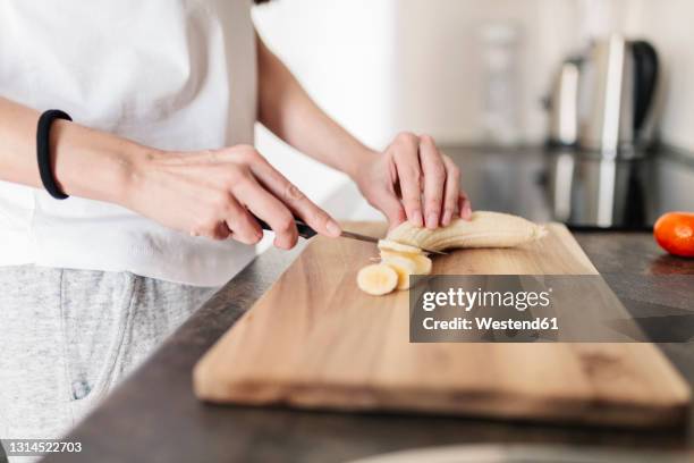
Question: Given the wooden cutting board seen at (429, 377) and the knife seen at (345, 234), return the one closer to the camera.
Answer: wooden cutting board

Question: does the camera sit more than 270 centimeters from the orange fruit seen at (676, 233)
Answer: No

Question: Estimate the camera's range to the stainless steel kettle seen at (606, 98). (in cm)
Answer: 187.0

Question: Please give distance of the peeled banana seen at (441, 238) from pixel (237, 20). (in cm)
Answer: 31.3

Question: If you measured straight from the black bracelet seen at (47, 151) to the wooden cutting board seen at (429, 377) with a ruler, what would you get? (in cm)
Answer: 35.4

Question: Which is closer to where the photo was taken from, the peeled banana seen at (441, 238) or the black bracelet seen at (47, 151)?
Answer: black bracelet

